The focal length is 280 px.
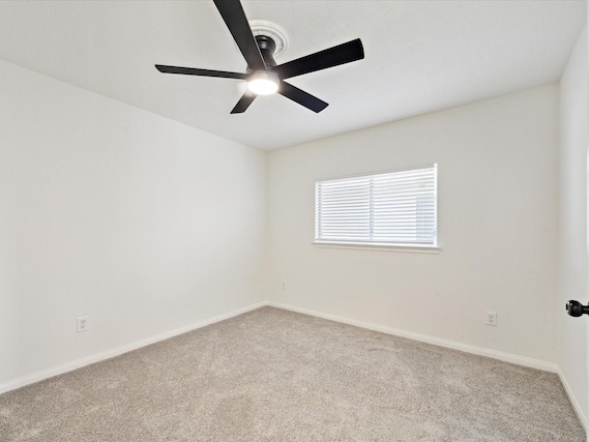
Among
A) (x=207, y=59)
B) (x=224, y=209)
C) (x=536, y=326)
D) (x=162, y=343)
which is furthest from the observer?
(x=224, y=209)

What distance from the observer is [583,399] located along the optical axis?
5.71ft

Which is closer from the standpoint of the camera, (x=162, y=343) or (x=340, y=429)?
(x=340, y=429)

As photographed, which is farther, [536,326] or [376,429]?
[536,326]

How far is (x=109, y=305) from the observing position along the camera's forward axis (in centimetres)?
263

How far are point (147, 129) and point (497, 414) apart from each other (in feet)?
12.3

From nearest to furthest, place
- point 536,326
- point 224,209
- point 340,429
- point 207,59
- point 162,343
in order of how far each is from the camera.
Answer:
point 340,429
point 207,59
point 536,326
point 162,343
point 224,209

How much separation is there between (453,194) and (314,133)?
5.75 ft

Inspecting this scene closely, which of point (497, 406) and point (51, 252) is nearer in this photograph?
point (497, 406)

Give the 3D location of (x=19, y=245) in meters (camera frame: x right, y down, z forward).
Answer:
(-2.08, 0.19, 2.12)

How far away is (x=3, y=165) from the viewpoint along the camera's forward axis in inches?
81.1

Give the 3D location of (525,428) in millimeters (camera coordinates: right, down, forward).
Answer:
(1381, 1239, 1697)

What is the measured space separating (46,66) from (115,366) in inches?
96.8

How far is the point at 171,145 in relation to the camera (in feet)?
10.3

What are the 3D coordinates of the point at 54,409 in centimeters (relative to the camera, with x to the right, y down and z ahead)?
(-157, 123, 184)

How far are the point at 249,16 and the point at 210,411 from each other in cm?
243

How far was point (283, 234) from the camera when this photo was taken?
13.8 ft

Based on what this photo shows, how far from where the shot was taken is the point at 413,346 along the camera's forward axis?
2839 millimetres

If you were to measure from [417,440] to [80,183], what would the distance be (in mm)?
3121

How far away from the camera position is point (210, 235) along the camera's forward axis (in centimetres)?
358

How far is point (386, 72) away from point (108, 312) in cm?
318

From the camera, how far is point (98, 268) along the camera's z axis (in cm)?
256

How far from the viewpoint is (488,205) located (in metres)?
2.64
